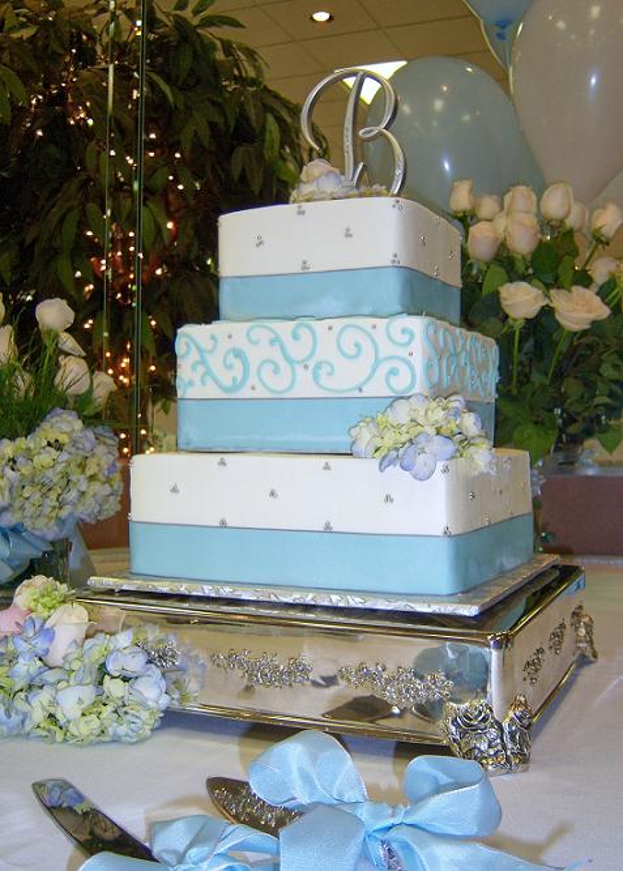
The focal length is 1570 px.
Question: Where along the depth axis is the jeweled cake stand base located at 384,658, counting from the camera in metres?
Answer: 1.24 m

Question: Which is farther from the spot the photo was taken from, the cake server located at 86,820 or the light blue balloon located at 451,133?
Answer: the light blue balloon

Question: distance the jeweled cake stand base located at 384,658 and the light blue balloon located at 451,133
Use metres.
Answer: 1.35 m

